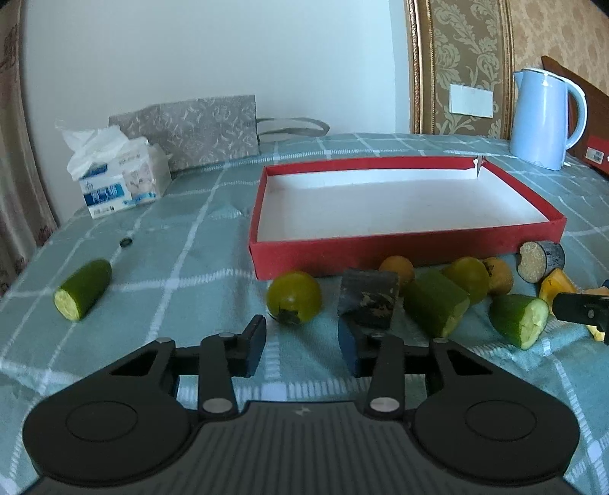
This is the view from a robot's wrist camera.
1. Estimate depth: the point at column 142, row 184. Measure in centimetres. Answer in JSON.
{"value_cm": 36}
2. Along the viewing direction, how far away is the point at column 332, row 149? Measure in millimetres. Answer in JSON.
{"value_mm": 520}
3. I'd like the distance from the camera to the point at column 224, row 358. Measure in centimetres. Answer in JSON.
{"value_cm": 8}
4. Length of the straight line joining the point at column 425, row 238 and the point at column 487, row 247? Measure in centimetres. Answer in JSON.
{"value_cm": 7}
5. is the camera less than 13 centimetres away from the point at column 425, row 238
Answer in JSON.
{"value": false}
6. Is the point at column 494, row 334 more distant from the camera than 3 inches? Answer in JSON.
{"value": true}
